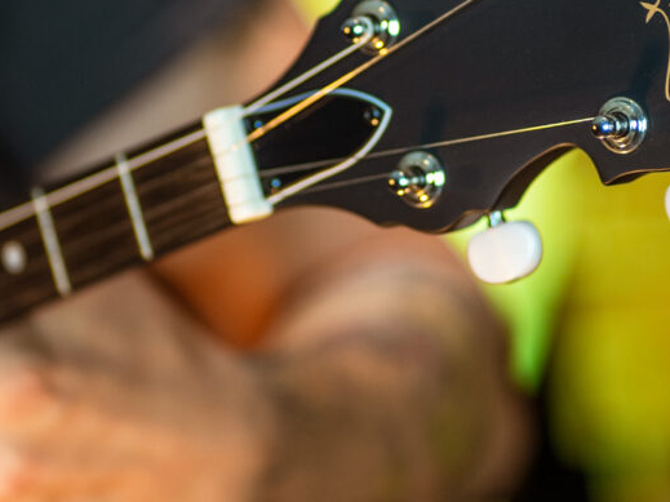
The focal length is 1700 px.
For my lab report, what is the width of the chrome tuner post at pixel 620,124?
Answer: 14 millimeters.
Width of the white tuner button at pixel 505,252 please.
Answer: 21 millimeters.
